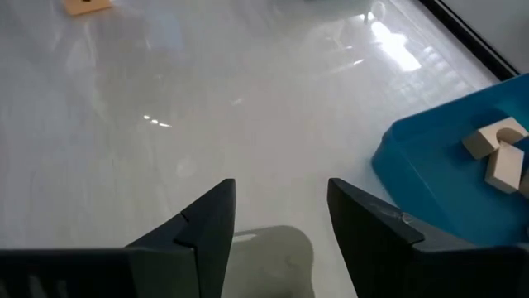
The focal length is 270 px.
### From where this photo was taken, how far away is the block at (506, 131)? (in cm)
Approximately 33.1 cm.

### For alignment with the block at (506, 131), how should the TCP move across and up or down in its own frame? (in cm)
It's 29.3 cm to the right and 4.3 cm down in the gripper's frame.

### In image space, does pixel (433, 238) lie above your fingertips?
No.

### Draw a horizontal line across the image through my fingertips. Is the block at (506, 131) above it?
Yes.

